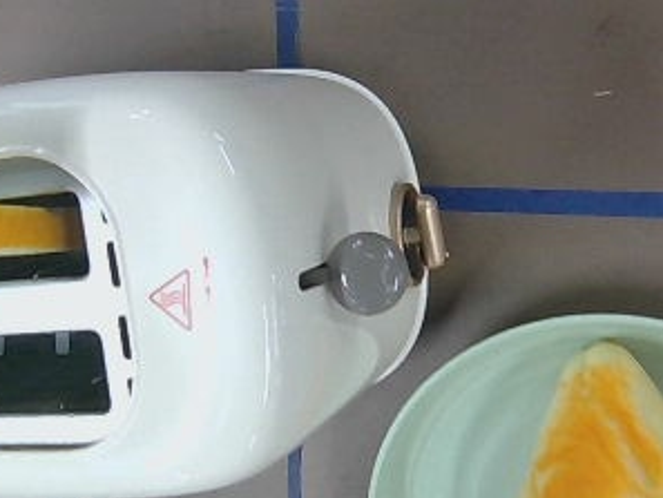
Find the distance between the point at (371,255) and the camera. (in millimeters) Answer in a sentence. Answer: The point at (371,255) lies at roughly 295 millimeters from the camera.
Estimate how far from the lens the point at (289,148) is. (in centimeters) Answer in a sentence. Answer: The estimated depth of the point at (289,148) from the camera is 29.8 centimeters.
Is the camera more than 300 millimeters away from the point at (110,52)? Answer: yes
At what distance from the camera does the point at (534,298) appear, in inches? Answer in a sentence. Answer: Measured from the camera, the point at (534,298) is 16.8 inches away.
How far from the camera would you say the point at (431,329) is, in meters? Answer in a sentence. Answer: In this image, the depth of the point at (431,329) is roughly 0.443 meters.
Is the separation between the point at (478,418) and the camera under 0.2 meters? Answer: no
